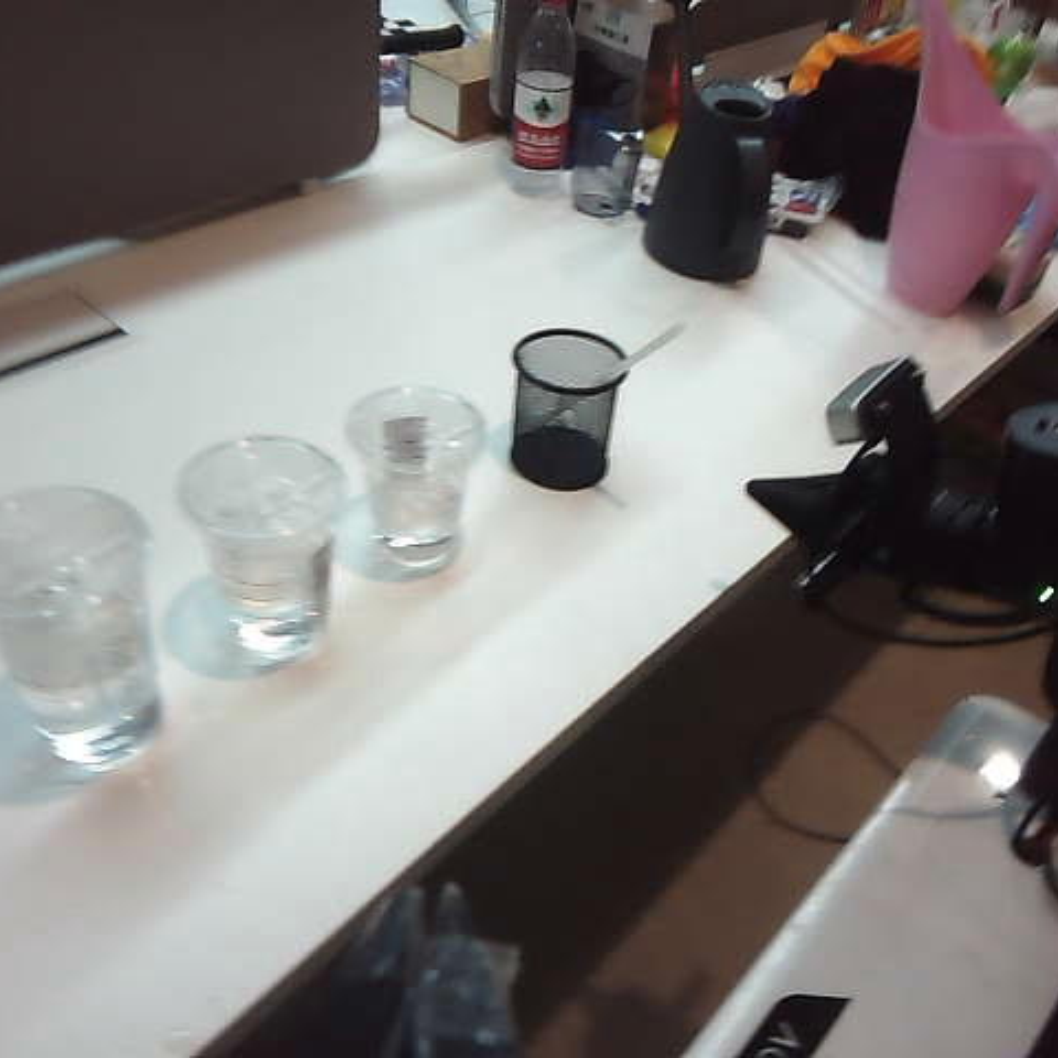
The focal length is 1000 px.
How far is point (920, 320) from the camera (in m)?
1.092
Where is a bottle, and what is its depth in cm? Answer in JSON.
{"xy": [545, 93], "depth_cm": 114.0}
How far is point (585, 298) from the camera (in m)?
1.050
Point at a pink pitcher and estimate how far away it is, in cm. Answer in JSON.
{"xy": [962, 164], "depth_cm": 98.8}
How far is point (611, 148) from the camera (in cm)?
114.7
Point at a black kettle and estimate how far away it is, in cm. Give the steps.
Position in the image: (713, 179)
Opposite edges: (665, 166), (769, 195)
Apparent span = √((769 − 665)² + (195 − 166)²) = 108 px
Actual span ≈ 11.4 cm
Depth = focal length × actual span ÷ apparent span = 1000 × 11.4 ÷ 108 = 105.6 cm
